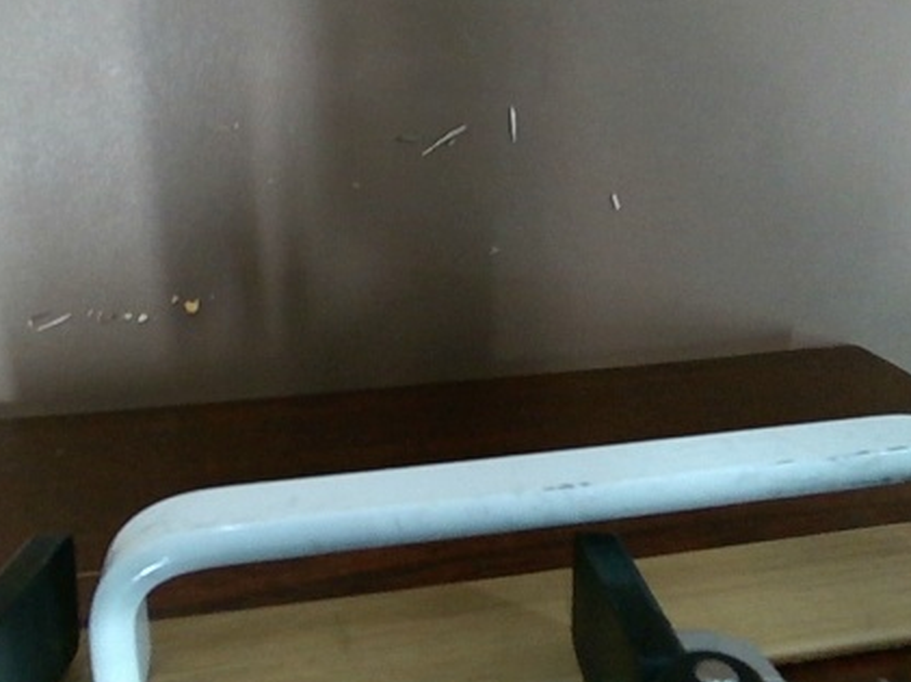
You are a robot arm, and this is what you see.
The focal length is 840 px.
the white handle lateral side relative to the gripper: left
Up/down to aim the jaws at the white handle (camera frame): up
